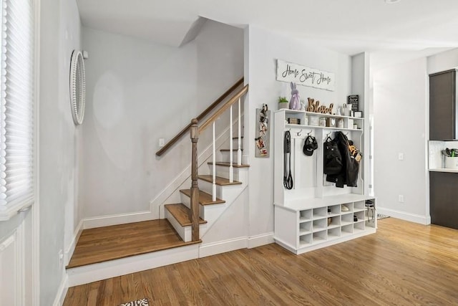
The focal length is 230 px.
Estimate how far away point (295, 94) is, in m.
2.994
